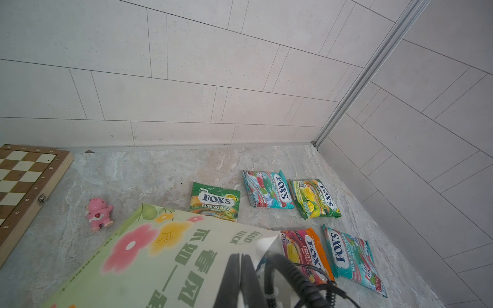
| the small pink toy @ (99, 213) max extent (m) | 0.062 |
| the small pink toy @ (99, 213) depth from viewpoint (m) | 0.352 |
